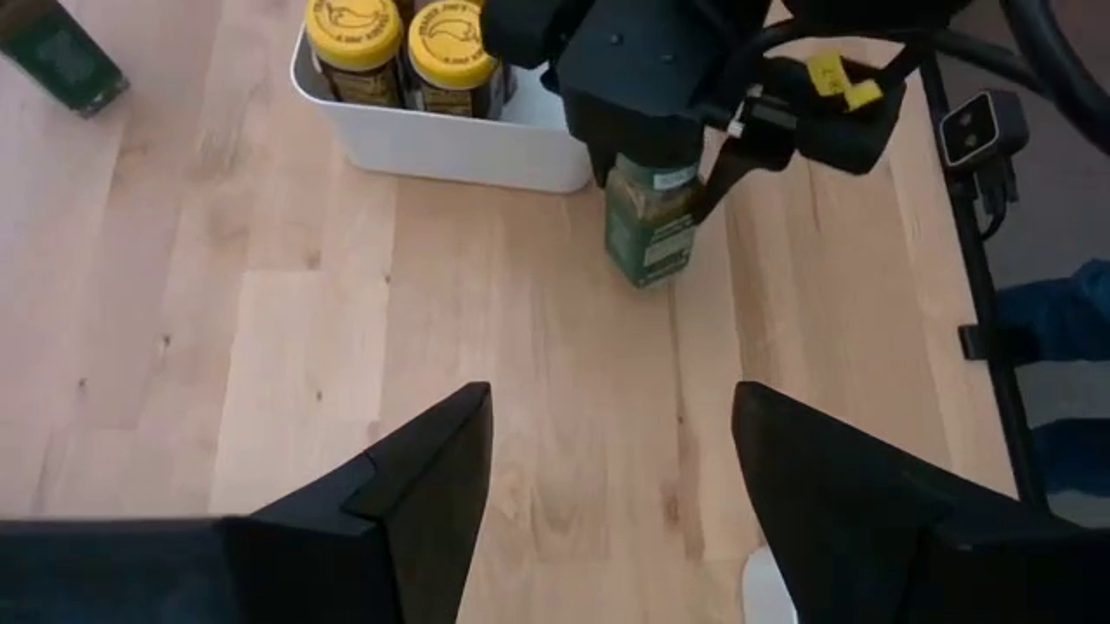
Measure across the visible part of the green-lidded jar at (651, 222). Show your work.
True size: about 5.2 cm
Opposite edges: (606, 218), (696, 227)
Size in the image = sqrt((696 - 606)^2 + (227 - 218)^2) = 90 px
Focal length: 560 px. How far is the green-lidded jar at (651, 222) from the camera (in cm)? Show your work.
Depth = focal length * true size / size in the image = 560 * 5.2 / 90 = 32.4 cm
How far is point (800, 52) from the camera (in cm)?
44.9
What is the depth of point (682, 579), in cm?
33.5
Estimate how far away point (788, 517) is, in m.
0.086
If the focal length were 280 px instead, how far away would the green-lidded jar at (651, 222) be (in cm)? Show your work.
Depth = focal length * true size / size in the image = 280 * 5.2 / 90 = 16.2 cm
